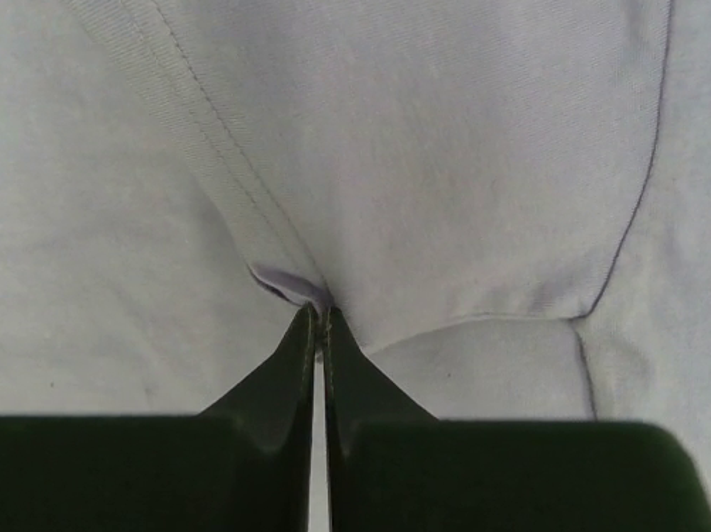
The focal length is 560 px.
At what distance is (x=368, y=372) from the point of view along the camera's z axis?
98mm

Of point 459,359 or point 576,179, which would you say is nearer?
point 576,179

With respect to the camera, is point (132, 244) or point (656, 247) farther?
point (132, 244)

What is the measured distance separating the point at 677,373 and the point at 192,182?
155 millimetres

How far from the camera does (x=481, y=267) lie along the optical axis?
15.9 cm

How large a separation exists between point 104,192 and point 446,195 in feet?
0.363

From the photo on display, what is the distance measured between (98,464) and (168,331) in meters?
0.167

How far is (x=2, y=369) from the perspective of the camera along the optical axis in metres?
0.207

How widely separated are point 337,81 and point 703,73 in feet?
0.304

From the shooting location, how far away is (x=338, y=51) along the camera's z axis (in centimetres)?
13.9

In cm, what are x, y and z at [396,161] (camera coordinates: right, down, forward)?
(1.1, -2.8, 14.9)

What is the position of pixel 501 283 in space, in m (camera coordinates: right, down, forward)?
(0.041, 0.005, 0.160)

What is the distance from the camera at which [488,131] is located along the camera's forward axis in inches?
5.81

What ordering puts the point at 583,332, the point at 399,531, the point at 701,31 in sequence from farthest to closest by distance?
the point at 583,332, the point at 701,31, the point at 399,531

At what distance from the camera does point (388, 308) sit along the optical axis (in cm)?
16.0

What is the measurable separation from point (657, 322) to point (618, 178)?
4.4 cm

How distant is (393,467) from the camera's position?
0.033 metres

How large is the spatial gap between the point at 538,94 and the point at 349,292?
0.072 metres

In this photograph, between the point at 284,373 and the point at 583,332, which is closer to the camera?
the point at 284,373

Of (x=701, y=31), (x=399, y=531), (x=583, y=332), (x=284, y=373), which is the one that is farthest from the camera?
(x=583, y=332)

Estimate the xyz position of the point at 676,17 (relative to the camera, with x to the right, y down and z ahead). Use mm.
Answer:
(80, -62, 140)

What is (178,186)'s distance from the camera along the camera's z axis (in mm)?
174

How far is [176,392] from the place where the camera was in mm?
198
